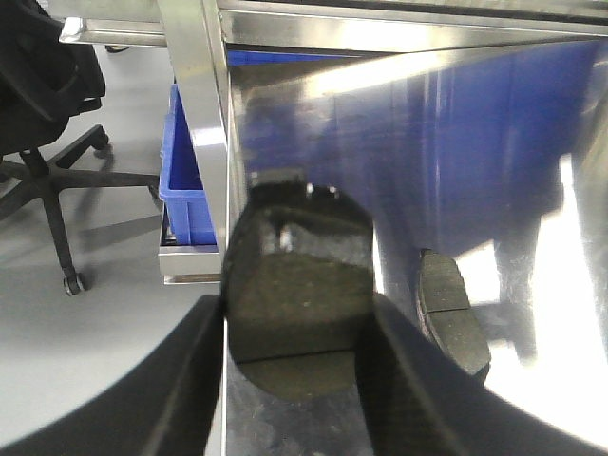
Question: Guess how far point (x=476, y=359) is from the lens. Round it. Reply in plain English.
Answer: The distance between the lens and point (x=476, y=359) is 31 centimetres.

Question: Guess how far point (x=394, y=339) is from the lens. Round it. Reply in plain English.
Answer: The distance between the lens and point (x=394, y=339) is 9 centimetres.

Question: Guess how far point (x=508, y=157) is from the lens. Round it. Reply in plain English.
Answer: The distance between the lens and point (x=508, y=157) is 46 centimetres.

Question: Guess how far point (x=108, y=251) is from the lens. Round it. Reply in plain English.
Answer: The distance between the lens and point (x=108, y=251) is 140 centimetres.

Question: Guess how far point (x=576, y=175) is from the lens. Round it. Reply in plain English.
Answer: The distance between the lens and point (x=576, y=175) is 44 centimetres.

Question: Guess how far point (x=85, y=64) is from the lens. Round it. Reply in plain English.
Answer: The distance between the lens and point (x=85, y=64) is 106 centimetres.

